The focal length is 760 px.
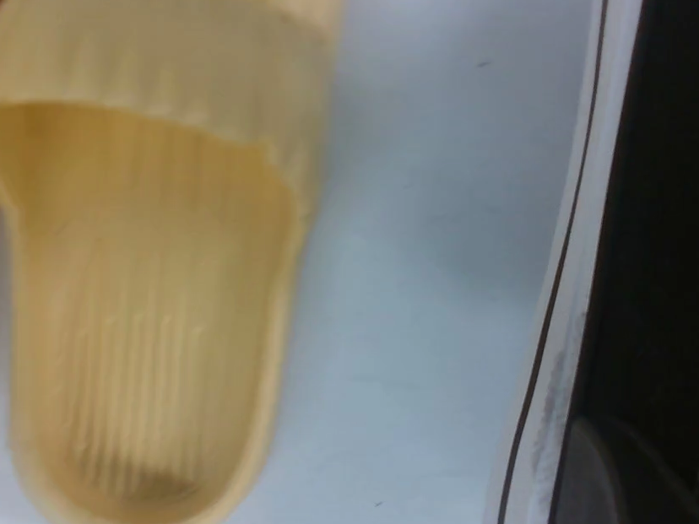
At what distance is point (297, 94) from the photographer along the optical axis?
8.67 inches

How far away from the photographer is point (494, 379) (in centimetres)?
27.4

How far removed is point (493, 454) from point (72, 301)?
154 millimetres

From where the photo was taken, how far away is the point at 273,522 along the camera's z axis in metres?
0.263

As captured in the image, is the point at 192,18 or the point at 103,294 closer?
the point at 192,18

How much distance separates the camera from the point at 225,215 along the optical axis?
0.828ft

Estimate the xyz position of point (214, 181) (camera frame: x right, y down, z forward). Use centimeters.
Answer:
(-4.5, -2.7, 25.3)

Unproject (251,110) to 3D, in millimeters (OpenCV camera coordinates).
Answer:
(-27, -41, 208)

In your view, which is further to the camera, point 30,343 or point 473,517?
point 473,517

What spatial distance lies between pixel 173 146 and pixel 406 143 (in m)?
0.082

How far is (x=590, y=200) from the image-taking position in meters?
0.282

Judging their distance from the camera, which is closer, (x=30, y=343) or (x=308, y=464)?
(x=30, y=343)

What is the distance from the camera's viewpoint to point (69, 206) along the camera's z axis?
245mm

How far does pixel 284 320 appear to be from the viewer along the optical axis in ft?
0.817

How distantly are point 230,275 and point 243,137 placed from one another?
0.059 metres

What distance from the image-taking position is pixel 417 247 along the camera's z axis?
27.3 cm

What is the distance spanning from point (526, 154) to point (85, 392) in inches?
6.83

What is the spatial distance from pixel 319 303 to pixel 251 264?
3.1cm

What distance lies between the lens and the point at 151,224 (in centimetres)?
25.0

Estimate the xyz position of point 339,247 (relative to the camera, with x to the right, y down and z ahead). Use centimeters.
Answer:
(-0.3, -0.5, 27.0)

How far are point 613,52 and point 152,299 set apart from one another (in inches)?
7.39
